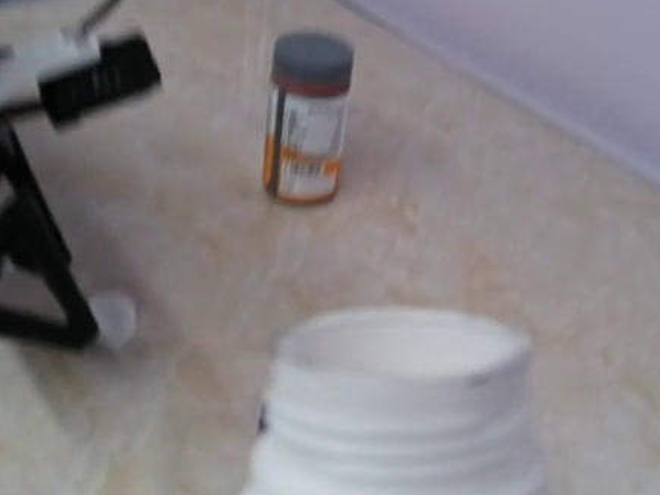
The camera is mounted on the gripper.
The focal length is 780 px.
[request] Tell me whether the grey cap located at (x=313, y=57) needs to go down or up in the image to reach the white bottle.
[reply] down
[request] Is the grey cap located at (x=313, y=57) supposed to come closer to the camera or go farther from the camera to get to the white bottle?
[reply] closer
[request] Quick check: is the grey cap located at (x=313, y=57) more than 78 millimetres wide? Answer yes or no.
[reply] no
